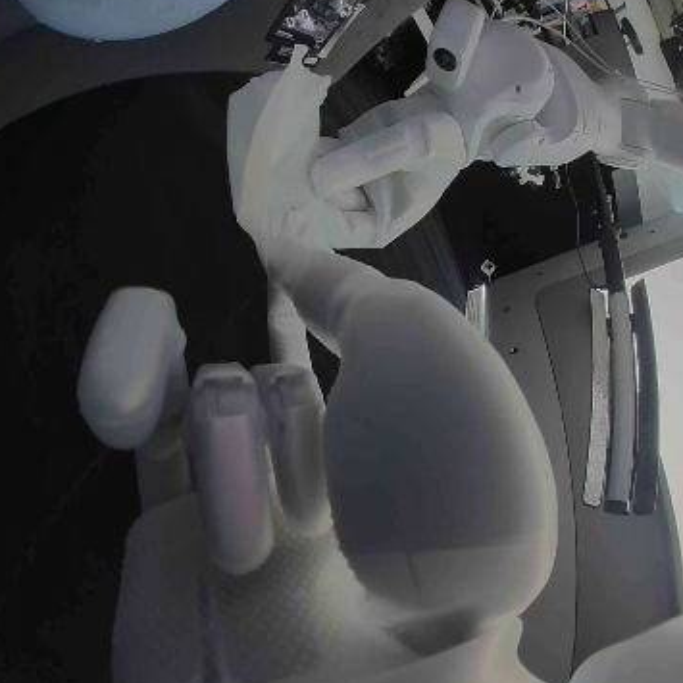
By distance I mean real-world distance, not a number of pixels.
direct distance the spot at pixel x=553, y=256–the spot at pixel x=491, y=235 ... 76.9cm
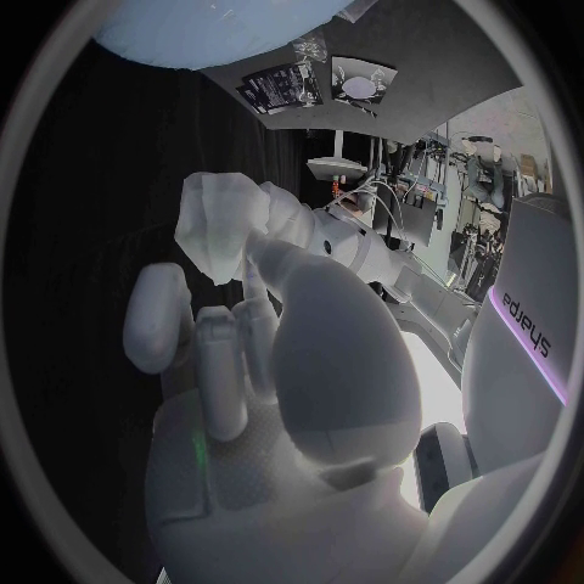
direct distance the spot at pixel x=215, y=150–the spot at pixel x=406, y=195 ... 150.2cm
